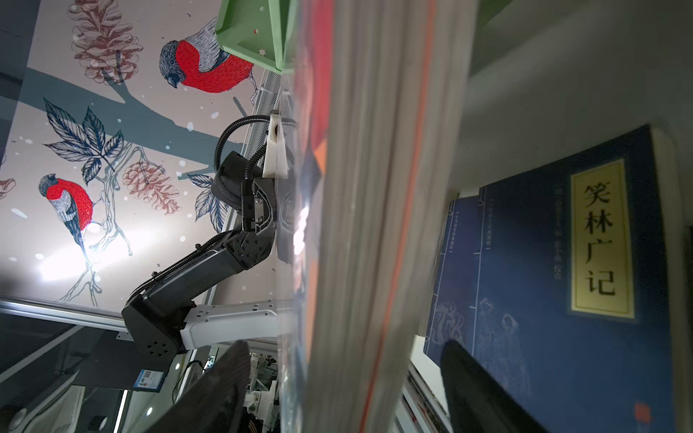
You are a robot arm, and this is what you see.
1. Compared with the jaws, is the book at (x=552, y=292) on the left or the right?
Right.
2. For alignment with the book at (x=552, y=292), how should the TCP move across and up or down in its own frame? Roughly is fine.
Right 147 mm and down 36 mm.
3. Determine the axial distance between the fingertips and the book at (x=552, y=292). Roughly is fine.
Around 66 mm.
